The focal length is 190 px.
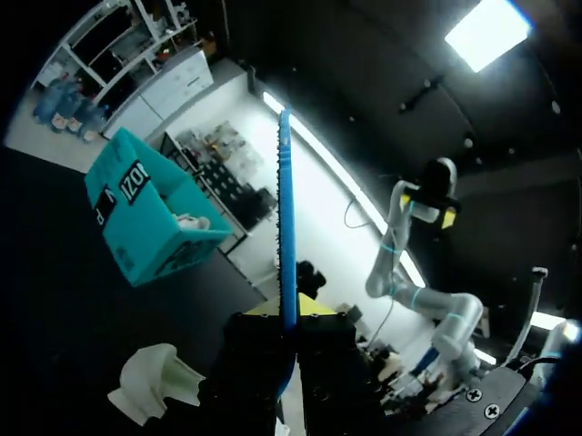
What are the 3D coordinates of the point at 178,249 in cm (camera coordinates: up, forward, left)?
(-4.8, 30.5, 20.6)

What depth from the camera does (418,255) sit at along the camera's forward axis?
3238mm

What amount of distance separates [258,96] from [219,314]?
4.04 meters

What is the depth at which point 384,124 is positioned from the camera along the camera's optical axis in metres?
2.36

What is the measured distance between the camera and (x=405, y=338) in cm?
339.8

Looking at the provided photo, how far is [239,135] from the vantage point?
10.503 ft

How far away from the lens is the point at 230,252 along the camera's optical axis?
3094 millimetres

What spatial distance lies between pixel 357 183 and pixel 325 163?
32.55 inches

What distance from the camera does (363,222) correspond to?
3.42 m

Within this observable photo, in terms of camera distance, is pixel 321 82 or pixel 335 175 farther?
pixel 335 175

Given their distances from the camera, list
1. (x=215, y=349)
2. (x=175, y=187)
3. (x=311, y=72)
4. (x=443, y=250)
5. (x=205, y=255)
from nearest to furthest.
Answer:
1. (x=215, y=349)
2. (x=205, y=255)
3. (x=175, y=187)
4. (x=311, y=72)
5. (x=443, y=250)

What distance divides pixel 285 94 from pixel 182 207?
11.235 feet

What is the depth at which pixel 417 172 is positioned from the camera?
244.4cm

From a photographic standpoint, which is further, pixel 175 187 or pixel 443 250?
pixel 443 250

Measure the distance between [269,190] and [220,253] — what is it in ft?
8.09

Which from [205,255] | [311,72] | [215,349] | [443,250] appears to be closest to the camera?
[215,349]

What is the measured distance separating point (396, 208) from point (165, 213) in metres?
0.63

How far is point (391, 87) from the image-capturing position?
1.74 metres

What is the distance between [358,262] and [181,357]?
3.49 meters

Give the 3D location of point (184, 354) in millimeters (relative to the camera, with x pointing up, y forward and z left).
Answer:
(-223, 230, 182)

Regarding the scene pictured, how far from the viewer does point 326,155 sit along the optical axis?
9.692 feet

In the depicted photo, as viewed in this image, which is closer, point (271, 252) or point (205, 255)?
point (205, 255)

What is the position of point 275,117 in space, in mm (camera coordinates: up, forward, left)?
(2057, 3344, 325)
